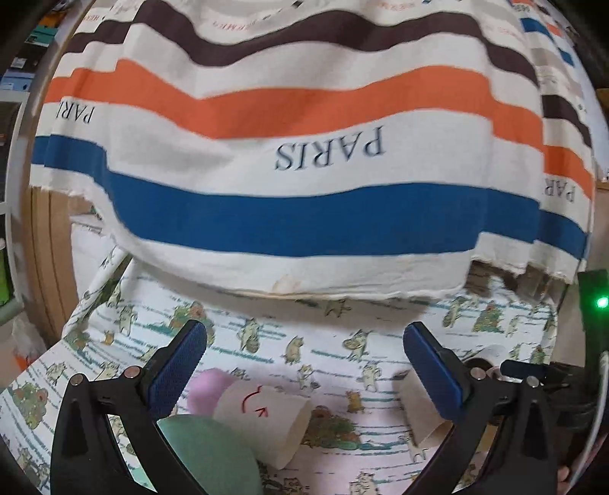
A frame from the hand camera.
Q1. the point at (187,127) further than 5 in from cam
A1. Yes.

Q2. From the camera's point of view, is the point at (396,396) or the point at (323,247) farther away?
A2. The point at (396,396).

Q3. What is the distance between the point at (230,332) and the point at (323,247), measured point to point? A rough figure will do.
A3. 8 in.

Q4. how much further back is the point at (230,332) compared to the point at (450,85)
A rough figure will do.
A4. 6 in.

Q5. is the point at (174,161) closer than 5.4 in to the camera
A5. No.

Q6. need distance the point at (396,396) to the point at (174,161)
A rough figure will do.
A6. 17 in.

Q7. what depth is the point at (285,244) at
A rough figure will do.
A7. 9 in.

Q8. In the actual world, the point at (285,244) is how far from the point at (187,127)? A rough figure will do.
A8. 7 in.

